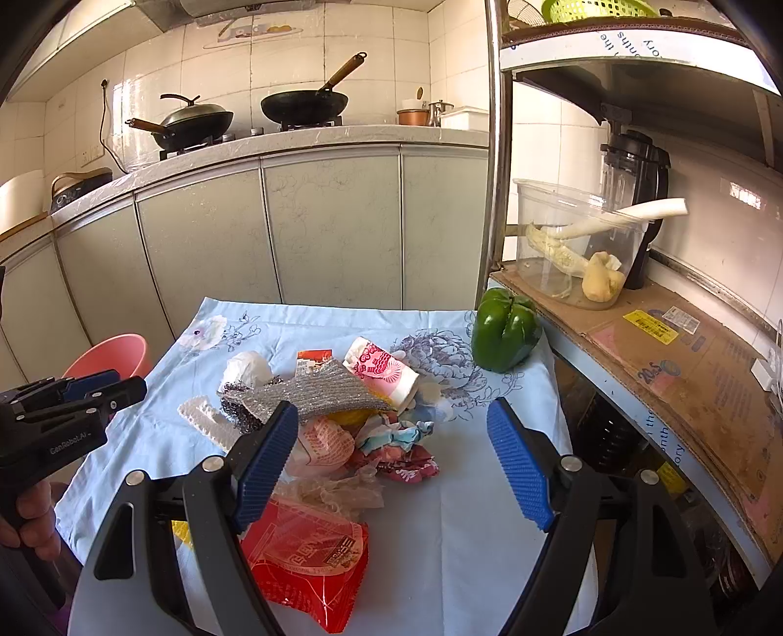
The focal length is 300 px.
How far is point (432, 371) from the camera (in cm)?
33.7
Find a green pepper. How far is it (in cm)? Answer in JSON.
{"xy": [507, 329], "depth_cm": 29.2}
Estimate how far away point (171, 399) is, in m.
0.286
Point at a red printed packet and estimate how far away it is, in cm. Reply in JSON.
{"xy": [306, 555], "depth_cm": 13.7}
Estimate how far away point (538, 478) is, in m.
0.069
